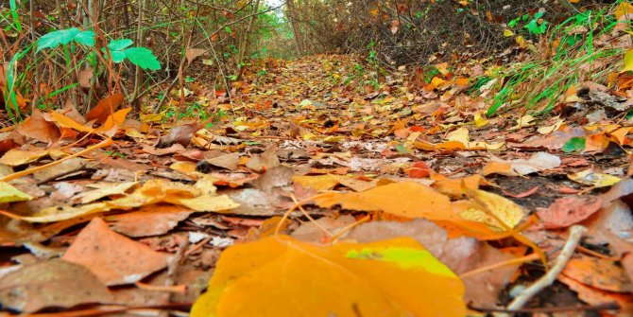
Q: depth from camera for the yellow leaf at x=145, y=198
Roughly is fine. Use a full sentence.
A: In this image, the depth of the yellow leaf at x=145, y=198 is roughly 23 centimeters.
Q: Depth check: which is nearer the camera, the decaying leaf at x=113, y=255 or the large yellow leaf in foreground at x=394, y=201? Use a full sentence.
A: The nearer to the camera, of the decaying leaf at x=113, y=255 and the large yellow leaf in foreground at x=394, y=201, is the decaying leaf.
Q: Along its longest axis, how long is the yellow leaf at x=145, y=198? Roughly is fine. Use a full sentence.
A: The physical length of the yellow leaf at x=145, y=198 comes to roughly 10 centimeters.
